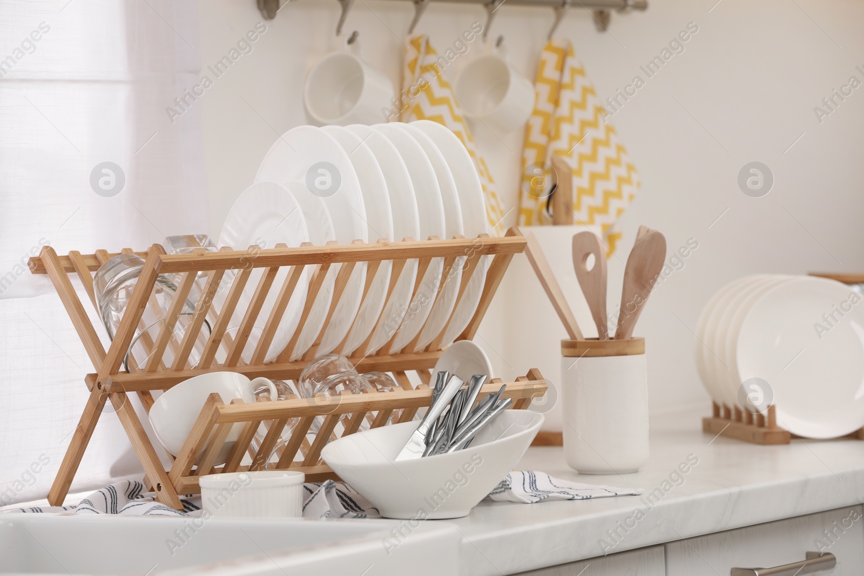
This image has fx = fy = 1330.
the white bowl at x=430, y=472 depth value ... 1.198 m
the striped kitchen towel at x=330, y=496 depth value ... 1.252 m
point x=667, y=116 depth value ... 2.028 m
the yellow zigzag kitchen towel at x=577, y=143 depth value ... 1.853 m
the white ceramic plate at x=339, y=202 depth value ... 1.375 m
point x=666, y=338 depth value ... 2.042 m
